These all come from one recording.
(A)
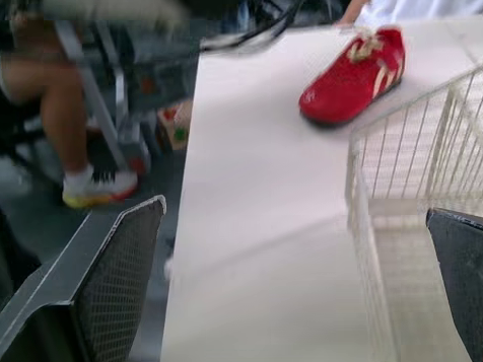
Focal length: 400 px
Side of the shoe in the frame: right.
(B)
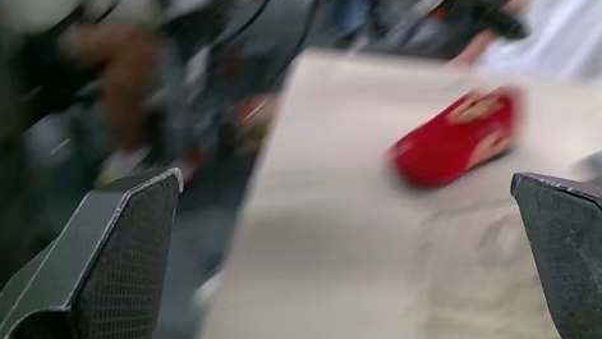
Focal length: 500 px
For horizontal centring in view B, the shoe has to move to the left.
